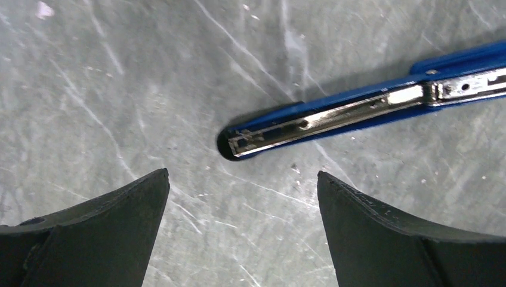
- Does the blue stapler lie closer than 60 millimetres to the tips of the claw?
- no
